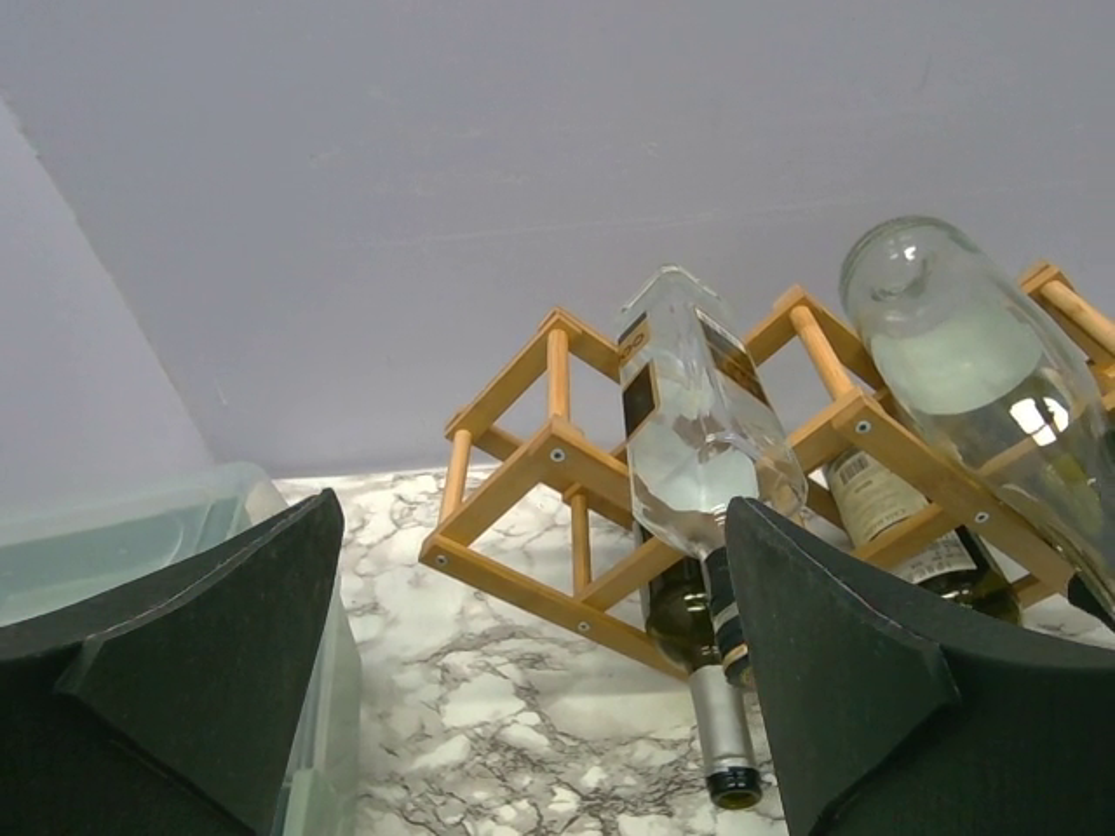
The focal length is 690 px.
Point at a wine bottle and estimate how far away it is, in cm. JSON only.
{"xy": [706, 439], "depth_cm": 31.5}
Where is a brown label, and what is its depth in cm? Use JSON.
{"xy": [734, 364], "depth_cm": 36.9}
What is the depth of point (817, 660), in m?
0.097
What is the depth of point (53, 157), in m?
0.523
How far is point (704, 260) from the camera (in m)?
0.567
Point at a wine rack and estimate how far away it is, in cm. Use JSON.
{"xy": [560, 460], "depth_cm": 34.5}
